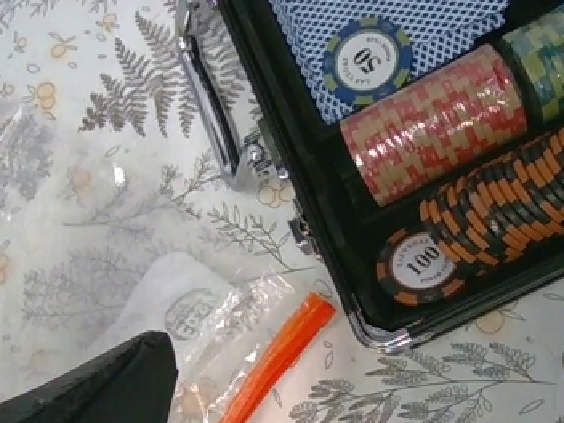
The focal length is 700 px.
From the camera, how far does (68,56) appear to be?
0.402 meters

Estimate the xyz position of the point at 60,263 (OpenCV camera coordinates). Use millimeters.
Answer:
(-111, 27, 366)

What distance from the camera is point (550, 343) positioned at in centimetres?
26.8

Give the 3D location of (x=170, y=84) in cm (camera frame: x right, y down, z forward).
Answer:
(-5.6, -6.5, 37.2)

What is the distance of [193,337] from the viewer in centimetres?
32.5

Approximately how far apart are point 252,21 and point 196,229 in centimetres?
10.1

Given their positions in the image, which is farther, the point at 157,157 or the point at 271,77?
the point at 157,157

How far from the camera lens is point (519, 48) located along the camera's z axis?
0.851ft

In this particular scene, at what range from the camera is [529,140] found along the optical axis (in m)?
0.271

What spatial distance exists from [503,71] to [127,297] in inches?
8.03

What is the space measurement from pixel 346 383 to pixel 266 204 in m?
0.093

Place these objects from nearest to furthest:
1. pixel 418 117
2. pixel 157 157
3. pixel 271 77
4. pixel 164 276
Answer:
1. pixel 418 117
2. pixel 271 77
3. pixel 164 276
4. pixel 157 157

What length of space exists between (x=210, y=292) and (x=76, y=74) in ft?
0.499

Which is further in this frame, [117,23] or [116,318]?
[117,23]

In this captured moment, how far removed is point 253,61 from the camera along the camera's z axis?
311 millimetres

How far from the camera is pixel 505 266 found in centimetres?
25.3

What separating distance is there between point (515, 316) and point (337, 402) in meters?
0.084

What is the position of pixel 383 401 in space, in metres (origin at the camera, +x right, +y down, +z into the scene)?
(0.043, 0.080, 0.286)

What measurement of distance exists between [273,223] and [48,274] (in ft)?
0.403

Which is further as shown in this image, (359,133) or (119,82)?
(119,82)

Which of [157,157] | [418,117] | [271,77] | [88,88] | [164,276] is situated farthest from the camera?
[88,88]

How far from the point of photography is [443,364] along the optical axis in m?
0.281

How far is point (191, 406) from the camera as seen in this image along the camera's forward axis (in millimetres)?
317
